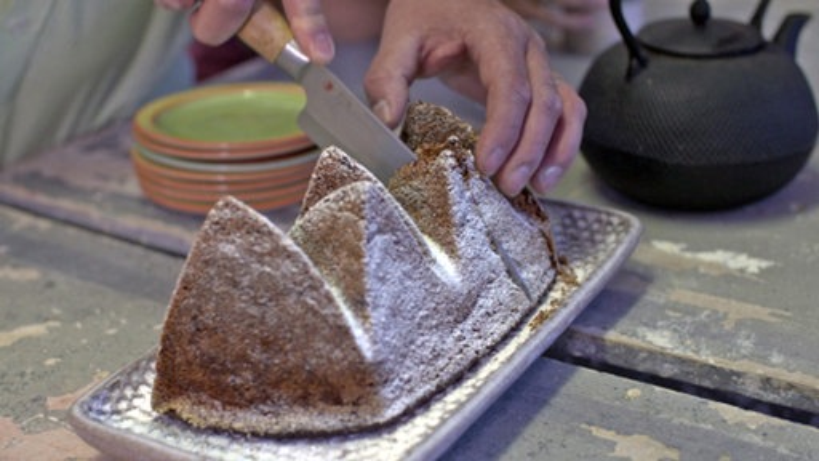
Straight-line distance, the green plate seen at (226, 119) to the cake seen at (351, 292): 0.45 meters.
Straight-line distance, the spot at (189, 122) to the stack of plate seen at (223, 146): 0.10 meters.
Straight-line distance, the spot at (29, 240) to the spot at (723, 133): 0.55 meters.
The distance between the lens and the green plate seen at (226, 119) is 1.38 meters.
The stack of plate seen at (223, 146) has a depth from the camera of 1.28 meters.
